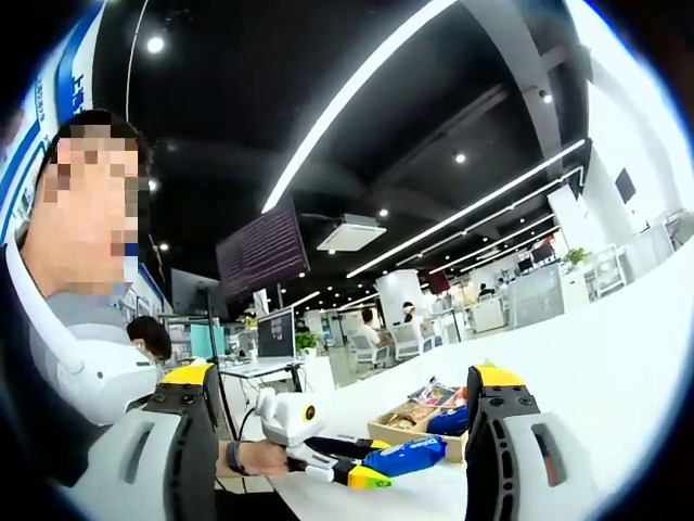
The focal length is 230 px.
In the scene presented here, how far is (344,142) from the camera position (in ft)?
8.20

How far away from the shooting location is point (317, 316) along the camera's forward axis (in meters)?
5.33

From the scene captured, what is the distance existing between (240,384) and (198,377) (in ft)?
6.49

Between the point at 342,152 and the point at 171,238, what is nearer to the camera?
the point at 342,152

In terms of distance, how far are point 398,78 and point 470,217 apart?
3858 mm

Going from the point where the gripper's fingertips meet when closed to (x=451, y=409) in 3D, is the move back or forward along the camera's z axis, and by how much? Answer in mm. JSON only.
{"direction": "forward", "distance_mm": 170}

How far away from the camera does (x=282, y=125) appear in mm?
2128

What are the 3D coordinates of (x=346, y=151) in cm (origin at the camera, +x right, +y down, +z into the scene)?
(4.8, -143.6, 263.9)

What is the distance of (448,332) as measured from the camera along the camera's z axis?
3.58 m

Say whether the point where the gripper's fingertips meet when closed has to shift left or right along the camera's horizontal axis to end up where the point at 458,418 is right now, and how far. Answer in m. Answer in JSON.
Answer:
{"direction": "right", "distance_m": 0.170}

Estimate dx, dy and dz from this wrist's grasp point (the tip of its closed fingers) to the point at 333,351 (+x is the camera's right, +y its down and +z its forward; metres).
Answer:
(-0.221, 1.898, 4.797)

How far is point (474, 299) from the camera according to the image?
5.06 metres

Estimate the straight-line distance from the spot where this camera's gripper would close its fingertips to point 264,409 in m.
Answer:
0.20

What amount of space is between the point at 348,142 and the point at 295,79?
1.06m

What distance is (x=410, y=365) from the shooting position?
0.97 m

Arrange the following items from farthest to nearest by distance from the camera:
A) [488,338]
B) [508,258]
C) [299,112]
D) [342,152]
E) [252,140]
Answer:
1. [508,258]
2. [342,152]
3. [252,140]
4. [299,112]
5. [488,338]

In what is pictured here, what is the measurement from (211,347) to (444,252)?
572.8cm

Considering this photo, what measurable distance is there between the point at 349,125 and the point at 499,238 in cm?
528.2

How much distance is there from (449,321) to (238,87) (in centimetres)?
448.8

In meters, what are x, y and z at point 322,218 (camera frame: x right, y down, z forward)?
(-0.311, -0.717, 3.489)

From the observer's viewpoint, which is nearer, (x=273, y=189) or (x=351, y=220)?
(x=273, y=189)

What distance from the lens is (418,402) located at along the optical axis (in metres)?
0.39

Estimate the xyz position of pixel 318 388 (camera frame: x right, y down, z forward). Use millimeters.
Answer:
(-243, 1225, 2033)

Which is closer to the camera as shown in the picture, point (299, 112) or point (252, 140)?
point (299, 112)

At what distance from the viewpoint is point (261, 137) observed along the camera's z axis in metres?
2.21

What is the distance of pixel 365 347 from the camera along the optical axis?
12.348 feet

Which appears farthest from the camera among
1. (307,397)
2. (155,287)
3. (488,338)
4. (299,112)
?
(155,287)
